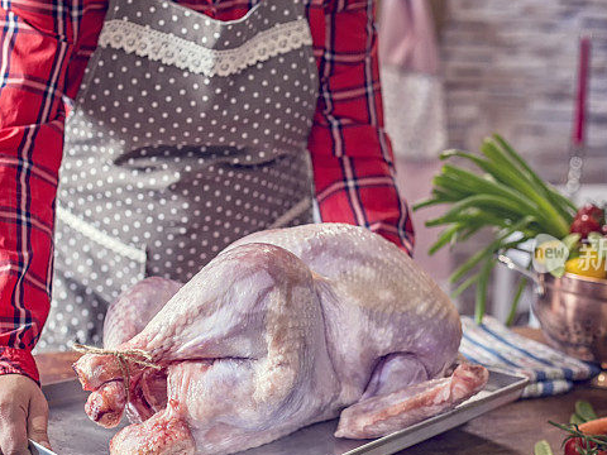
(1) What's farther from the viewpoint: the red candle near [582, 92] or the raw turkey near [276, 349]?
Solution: I think the red candle.
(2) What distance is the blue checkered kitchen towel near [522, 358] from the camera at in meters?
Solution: Close to 1.85 m.
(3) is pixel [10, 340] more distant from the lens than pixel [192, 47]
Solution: No
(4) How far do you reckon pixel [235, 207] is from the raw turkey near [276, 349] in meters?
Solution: That's roughly 0.45 m.
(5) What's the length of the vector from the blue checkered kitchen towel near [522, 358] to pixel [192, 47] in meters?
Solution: Around 0.55 m.
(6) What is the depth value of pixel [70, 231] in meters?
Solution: 1.95 m from the camera.
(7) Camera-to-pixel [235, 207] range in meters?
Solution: I'd say 1.93 m.
